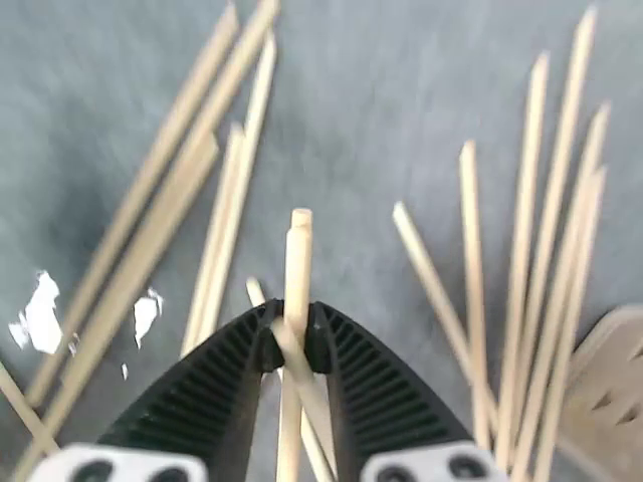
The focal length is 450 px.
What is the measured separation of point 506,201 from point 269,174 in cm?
10.4

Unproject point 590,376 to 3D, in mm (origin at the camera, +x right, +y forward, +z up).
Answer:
(110, 192, -57)

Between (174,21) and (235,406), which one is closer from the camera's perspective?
(235,406)

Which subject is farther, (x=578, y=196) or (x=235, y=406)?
(x=578, y=196)

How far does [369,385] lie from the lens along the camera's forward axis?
0.325ft

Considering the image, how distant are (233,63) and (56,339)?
0.14m

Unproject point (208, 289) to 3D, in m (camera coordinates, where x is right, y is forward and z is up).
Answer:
(-0.053, 0.199, -0.021)

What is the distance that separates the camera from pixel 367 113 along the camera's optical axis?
19.6 cm

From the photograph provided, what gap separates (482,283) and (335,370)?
11.3 centimetres

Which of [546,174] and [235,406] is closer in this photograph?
[235,406]

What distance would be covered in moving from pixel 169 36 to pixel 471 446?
0.639ft

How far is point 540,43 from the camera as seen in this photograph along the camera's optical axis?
0.19 m

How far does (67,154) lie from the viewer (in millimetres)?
200

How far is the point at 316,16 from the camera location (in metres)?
0.19

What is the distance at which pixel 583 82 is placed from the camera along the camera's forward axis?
0.630 ft

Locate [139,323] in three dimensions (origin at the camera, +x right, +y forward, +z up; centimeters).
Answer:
(-8.5, 20.2, -3.7)

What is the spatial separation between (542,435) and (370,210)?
12.3 centimetres

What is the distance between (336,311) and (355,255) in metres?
0.07

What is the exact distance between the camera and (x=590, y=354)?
19.7cm

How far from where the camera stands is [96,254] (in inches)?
7.92

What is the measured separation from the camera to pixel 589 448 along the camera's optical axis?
0.18 meters
